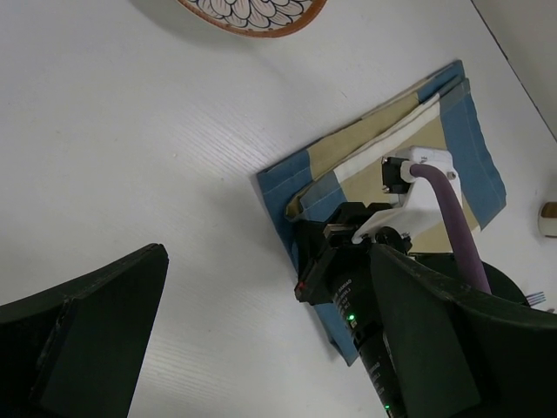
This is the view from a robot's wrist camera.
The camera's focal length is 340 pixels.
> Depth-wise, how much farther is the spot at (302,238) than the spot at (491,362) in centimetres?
About 27.6cm
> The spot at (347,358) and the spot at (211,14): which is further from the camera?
The spot at (347,358)
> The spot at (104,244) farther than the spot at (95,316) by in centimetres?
About 19.1cm
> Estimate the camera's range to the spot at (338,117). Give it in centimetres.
About 39.2cm
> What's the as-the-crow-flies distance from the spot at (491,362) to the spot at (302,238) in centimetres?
About 27.7cm
